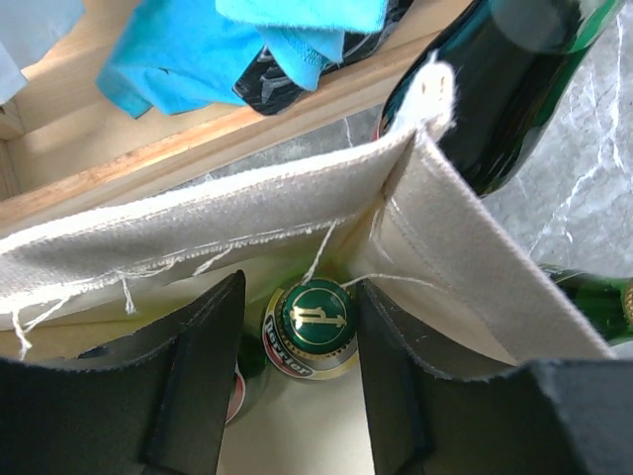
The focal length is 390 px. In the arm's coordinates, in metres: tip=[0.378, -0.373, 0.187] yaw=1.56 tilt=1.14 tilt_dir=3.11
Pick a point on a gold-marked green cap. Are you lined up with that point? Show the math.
Gold-marked green cap: pixel (317, 311)
Spot straight below the gripper: (299, 285)
Offset right in the picture ≈ 0.006 m
Offset up in the picture ≈ -0.011 m
Picture right, in the arm's axes = (cos(yaw), sin(yaw)) = (cos(1.56), sin(1.56)) = (0.011, 1.000)
Picture up, in the arm's axes = (-sin(yaw), cos(yaw)) = (-1.000, 0.011)
Move = offset right · picture right + offset up · picture up = 0.006 · (0.011, 1.000) + (-0.011) · (-1.000, 0.011) = (0.011, 0.006) m
Goal = tip + move = (0.378, -0.373) + (0.011, 0.006) = (0.389, -0.367) m
Length of the move = √(0.011² + 0.006²) = 0.013 m
Lined up (within 0.02 m)? 0.013 < 0.02, so yes
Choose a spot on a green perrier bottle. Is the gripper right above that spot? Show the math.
Green perrier bottle: pixel (603, 299)
Spot straight below the gripper: (299, 285)
Offset right in the picture ≈ 0.125 m
Offset up in the picture ≈ -0.004 m
Picture right, in the arm's axes = (cos(yaw), sin(yaw)) = (cos(1.56), sin(1.56)) = (0.011, 1.000)
Picture up, in the arm's axes = (-sin(yaw), cos(yaw)) = (-1.000, 0.011)
Move = offset right · picture right + offset up · picture up = 0.125 · (0.011, 1.000) + (-0.004) · (-1.000, 0.011) = (0.005, 0.125) m
Goal = tip + move = (0.378, -0.373) + (0.005, 0.125) = (0.383, -0.248) m
Length of the move = √(0.005² + 0.125²) = 0.125 m
Lined up (within 0.02 m)? 0.125 ≥ 0.02, so no
